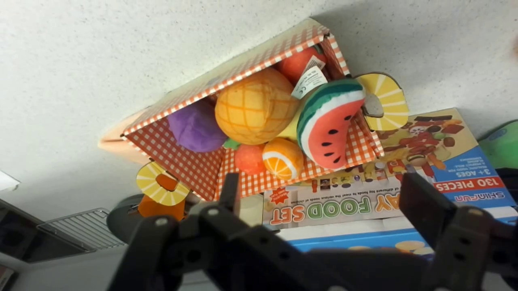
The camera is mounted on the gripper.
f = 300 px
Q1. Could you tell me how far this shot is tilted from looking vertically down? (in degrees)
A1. 46 deg

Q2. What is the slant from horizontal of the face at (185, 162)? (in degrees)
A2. 77 deg

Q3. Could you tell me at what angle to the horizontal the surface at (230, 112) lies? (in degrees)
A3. 38 deg

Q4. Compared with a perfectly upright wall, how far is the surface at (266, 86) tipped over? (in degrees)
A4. 19 deg

